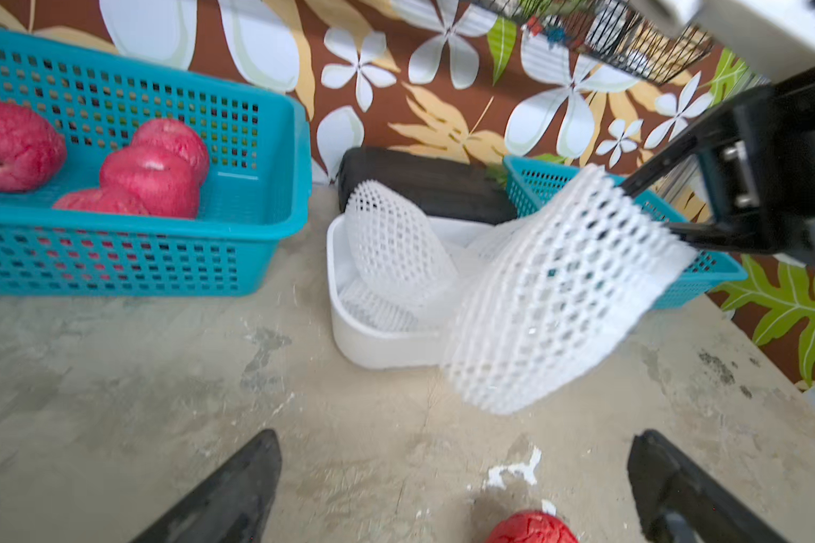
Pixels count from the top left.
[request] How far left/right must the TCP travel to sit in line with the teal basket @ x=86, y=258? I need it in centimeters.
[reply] left 26.6
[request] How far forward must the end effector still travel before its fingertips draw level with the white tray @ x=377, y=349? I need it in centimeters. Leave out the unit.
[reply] 17.1
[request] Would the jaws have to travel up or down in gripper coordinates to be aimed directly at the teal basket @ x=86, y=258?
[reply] down
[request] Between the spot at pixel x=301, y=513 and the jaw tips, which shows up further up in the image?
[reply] the jaw tips
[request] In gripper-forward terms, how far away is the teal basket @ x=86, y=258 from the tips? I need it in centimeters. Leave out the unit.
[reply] 16.4
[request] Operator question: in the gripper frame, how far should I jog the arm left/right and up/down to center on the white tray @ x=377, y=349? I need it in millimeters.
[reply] left 68; down 118
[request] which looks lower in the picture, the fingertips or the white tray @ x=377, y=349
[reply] the fingertips
